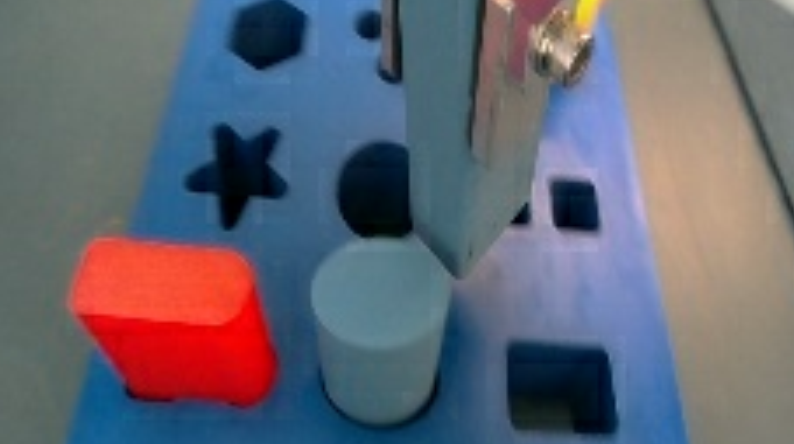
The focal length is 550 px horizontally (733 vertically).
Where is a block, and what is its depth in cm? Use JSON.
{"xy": [173, 323], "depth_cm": 16.2}
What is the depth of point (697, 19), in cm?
39.8
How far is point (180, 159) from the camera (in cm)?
24.8
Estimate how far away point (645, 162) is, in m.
0.334
